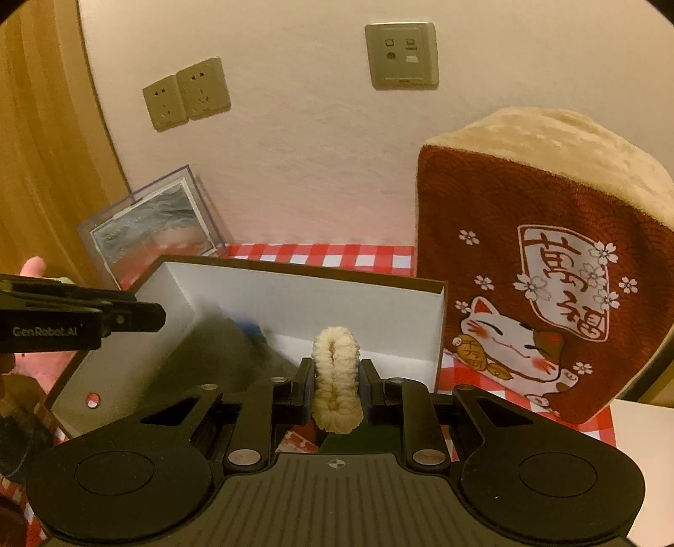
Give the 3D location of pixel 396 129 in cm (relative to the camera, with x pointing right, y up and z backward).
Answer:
(7.9, 21.2, -37.1)

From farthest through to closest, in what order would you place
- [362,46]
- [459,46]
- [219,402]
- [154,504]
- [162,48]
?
1. [162,48]
2. [362,46]
3. [459,46]
4. [219,402]
5. [154,504]

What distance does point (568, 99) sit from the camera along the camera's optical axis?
26.3cm

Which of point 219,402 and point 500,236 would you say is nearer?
point 219,402

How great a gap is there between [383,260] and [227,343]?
249 millimetres

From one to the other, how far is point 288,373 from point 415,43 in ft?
1.38

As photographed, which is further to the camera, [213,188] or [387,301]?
[213,188]

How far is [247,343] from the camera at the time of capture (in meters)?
0.38

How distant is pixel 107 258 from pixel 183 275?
18.2 centimetres

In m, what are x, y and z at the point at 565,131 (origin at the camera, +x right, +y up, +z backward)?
(0.197, 0.137, -0.190)

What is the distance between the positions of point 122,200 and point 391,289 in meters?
0.44

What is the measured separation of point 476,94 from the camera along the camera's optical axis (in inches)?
12.08

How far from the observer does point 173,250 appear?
18.62 inches

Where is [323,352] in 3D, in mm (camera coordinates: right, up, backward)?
(-6, -28, -141)

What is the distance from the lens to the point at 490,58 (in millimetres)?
268

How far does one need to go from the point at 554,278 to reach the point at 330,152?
0.34 meters

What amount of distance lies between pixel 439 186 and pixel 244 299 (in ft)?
0.80

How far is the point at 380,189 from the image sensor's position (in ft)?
1.43

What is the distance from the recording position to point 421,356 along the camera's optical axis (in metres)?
0.32

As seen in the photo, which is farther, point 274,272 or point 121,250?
point 121,250

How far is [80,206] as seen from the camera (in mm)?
422

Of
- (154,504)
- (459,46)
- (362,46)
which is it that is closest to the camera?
(154,504)

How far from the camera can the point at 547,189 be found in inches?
6.07
